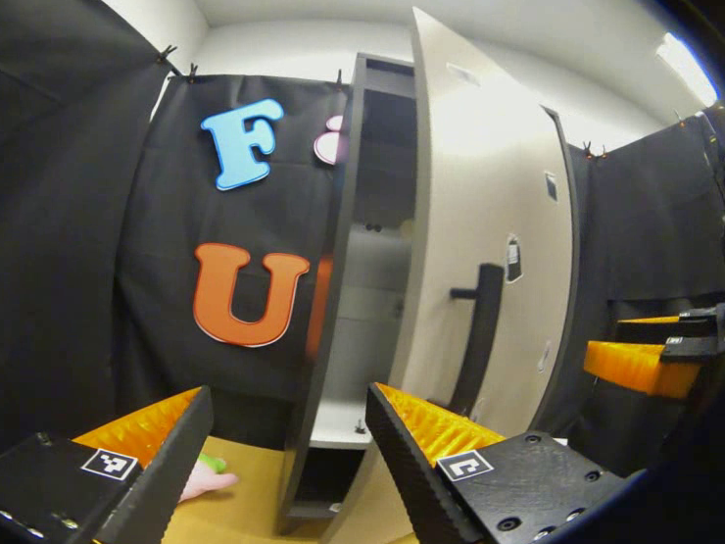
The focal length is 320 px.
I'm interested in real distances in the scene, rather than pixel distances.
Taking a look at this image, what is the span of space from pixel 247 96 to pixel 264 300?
0.734 meters

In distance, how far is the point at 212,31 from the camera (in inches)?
45.78

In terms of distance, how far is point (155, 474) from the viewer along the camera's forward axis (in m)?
0.060

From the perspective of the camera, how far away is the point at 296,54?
3.949 feet

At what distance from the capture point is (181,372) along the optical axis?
0.682 m

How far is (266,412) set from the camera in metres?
0.713

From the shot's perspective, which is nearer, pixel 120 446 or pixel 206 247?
pixel 120 446

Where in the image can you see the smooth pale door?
[488, 269]

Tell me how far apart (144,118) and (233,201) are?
1.359 ft

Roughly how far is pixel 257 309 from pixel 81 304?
1.518 ft

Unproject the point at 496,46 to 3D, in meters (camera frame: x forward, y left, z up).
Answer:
(1.254, -0.891, 1.434)

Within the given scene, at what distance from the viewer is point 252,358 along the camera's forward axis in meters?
0.710

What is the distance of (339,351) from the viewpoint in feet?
1.943

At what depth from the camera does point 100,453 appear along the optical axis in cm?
5.5

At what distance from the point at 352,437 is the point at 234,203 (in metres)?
0.687

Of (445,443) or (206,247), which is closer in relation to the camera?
(445,443)

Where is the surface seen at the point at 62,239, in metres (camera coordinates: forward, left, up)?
(0.461, 0.669, 0.072)

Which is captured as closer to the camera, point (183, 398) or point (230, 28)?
point (183, 398)
